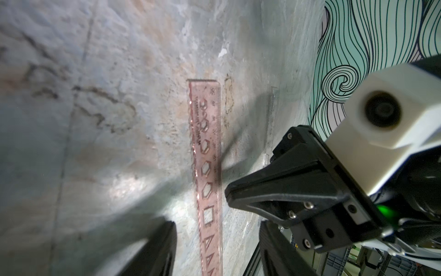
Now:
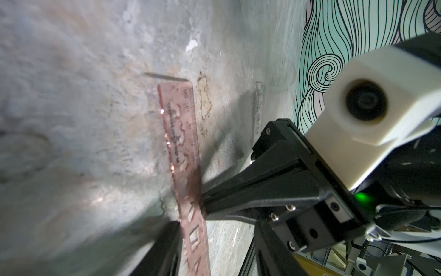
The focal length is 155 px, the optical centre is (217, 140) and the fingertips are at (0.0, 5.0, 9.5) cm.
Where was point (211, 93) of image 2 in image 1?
[234, 92]
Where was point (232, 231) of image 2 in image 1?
[243, 222]
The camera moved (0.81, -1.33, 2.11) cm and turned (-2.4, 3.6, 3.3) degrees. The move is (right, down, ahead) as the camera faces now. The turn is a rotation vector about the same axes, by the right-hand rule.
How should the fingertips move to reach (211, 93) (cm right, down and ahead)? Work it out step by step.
Same point in image 1: (234, 92)
Lens distortion: small
Corrected for the turn = (234, 92) rotated by (2.4, -3.6, -3.3) degrees = (221, 84)
Parallax in x = 221 - 211 = 10 px
Pixels from centre = 221 - 217 = 4 px
Depth = (focal length * move right - pixels from centre * move ahead) / parallax = (155 * 0.81 - 4 * 2.11) / 10 = (125.55 - 8.44) / 10 = 117.11 / 10 = 11.7 cm
Right of the camera ≈ -0.5 cm
Down from the camera ≈ -3.4 cm
From the fingertips = (right, down, depth) - fingertips = (-0.5, -3.4, 11.7) - (0.0, 5.0, 9.5) = (-0.5, -8.4, 2.2) cm
Between the fingers? no
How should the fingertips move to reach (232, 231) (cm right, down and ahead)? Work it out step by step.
Same point in image 1: (243, 222)
Lens distortion: small
Corrected for the turn = (243, 222) rotated by (2.4, -3.6, -3.3) degrees = (237, 212)
Parallax in y = 212 - 231 = -19 px
Pixels from centre = 212 - 140 = 72 px
Depth = (focal length * move down - pixels from centre * move ahead) / parallax = (155 * (-1.33) - 72 * 2.11) / (-19) = (-206.15 - 151.92) / (-19) = -358.07 / (-19) = 18.8 cm
Right of the camera ≈ 1.9 cm
Down from the camera ≈ 10.4 cm
From the fingertips = (right, down, depth) - fingertips = (1.9, 10.4, 18.8) - (0.0, 5.0, 9.5) = (1.9, 5.4, 9.3) cm
Between the fingers? no
